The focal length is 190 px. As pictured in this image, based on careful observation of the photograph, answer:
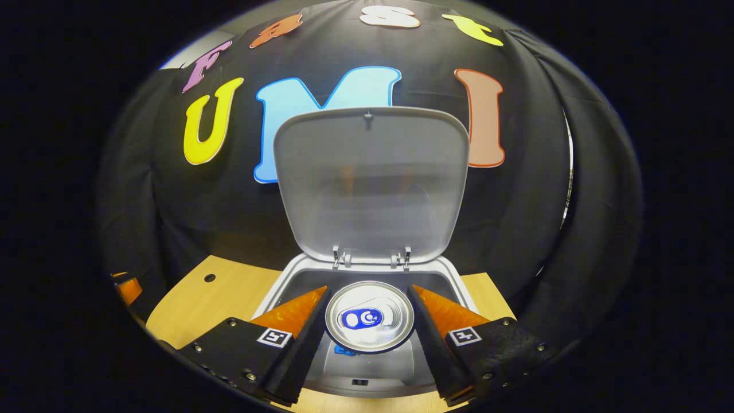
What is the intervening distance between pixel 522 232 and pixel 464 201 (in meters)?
0.252

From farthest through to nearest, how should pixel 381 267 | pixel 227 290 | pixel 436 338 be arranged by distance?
pixel 227 290, pixel 381 267, pixel 436 338

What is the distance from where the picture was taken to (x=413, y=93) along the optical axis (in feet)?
0.976

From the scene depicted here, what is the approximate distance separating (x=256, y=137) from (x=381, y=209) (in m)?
0.384

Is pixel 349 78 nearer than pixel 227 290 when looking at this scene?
Yes

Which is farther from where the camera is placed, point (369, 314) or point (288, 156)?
point (288, 156)

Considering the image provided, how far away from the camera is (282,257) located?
0.509 meters

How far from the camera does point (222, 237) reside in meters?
0.489

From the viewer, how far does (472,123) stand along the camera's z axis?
0.316 metres

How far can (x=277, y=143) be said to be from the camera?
156 millimetres

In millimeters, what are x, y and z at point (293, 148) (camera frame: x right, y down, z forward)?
(-73, -70, 159)

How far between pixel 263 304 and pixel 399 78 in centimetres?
48.3

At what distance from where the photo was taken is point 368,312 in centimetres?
10.7

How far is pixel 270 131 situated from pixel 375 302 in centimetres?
42.4

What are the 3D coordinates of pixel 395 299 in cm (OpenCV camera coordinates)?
(1.9, 7.0, 11.6)

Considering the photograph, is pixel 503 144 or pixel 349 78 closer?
pixel 349 78

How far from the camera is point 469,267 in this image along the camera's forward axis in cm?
50.3

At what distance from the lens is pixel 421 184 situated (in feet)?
0.557

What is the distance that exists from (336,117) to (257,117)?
0.351 m

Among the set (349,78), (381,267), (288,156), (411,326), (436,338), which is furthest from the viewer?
(349,78)

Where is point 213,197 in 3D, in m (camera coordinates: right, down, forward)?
(-0.488, -0.054, 0.421)

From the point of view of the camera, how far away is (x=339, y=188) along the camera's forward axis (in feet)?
0.592

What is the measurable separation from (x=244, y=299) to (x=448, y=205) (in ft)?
1.994
